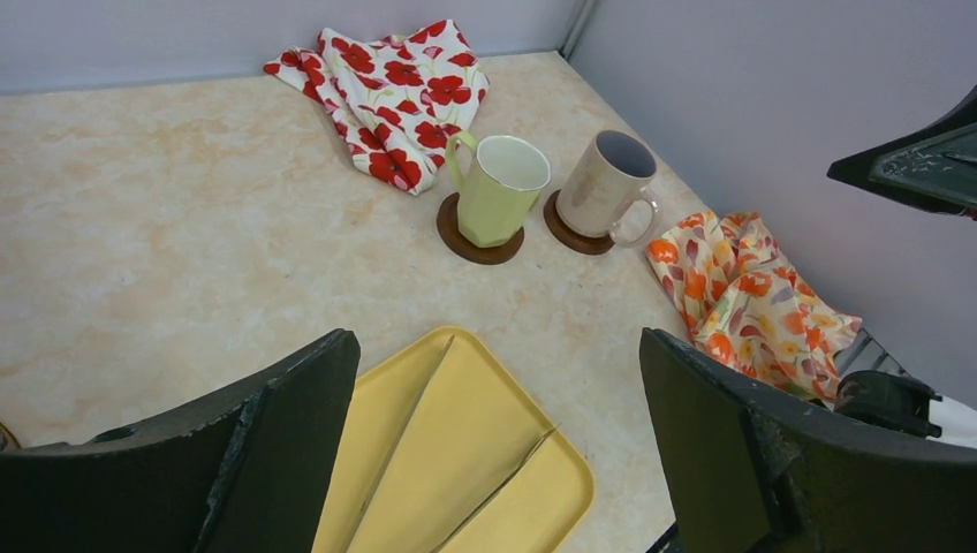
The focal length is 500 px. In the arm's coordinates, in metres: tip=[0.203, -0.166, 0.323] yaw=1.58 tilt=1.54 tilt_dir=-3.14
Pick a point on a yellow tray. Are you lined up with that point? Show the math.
Yellow tray: at (449, 409)
Where the gripper would land if lowered vertically: (368, 539)
Error right in the image ≈ 0.057 m
Error up in the image ≈ 0.113 m
Image right, in the arm's axes = (cos(yaw), sin(yaw)) = (cos(1.58), sin(1.58)) = (-0.009, 1.000)
Image up, in the arm's axes = (-sin(yaw), cos(yaw)) = (-1.000, -0.009)
Move = error right · image right + error up · image up = 0.057 · (-0.009, 1.000) + 0.113 · (-1.000, -0.009) = (-0.114, 0.056) m
Goal = tip + move = (0.203, -0.166) + (-0.114, 0.056) = (0.089, -0.110) m
Length of the move = √((-0.114)² + 0.056²) = 0.127 m
Lined up (within 0.02 m)? 0.127 ≥ 0.02, so no
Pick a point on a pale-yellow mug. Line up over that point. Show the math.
Pale-yellow mug: at (507, 204)
Where the gripper would land if lowered vertically: (368, 539)
Error right in the image ≈ 0.082 m
Error up in the image ≈ 0.300 m
Image right, in the arm's axes = (cos(yaw), sin(yaw)) = (cos(1.58), sin(1.58)) = (-0.009, 1.000)
Image up, in the arm's axes = (-sin(yaw), cos(yaw)) = (-1.000, -0.009)
Move = error right · image right + error up · image up = 0.082 · (-0.009, 1.000) + 0.300 · (-1.000, -0.009) = (-0.301, 0.079) m
Goal = tip + move = (0.203, -0.166) + (-0.301, 0.079) = (-0.098, -0.087) m
Length of the move = √((-0.301)² + 0.079²) = 0.311 m
Lined up to begin with (within 0.02 m)? 0.311 ≥ 0.02, so no
